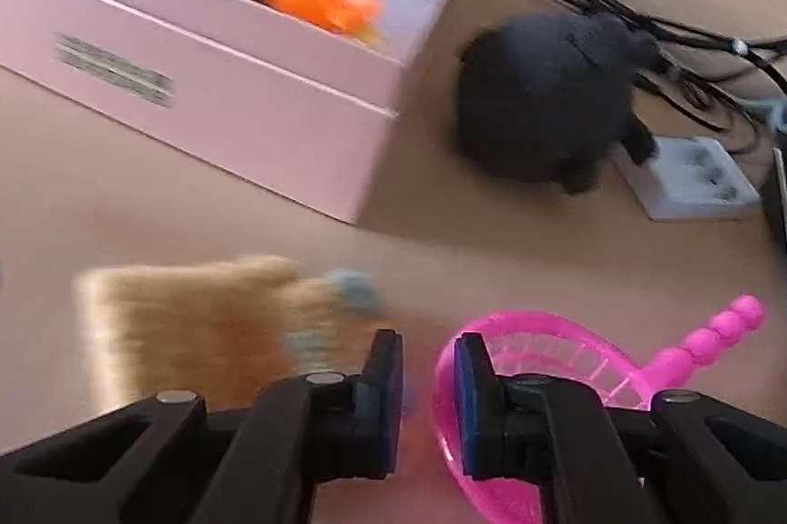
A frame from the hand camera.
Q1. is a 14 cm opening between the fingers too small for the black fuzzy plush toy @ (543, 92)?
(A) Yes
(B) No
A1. (B)

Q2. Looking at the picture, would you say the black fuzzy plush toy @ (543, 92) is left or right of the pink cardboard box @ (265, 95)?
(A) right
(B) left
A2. (A)

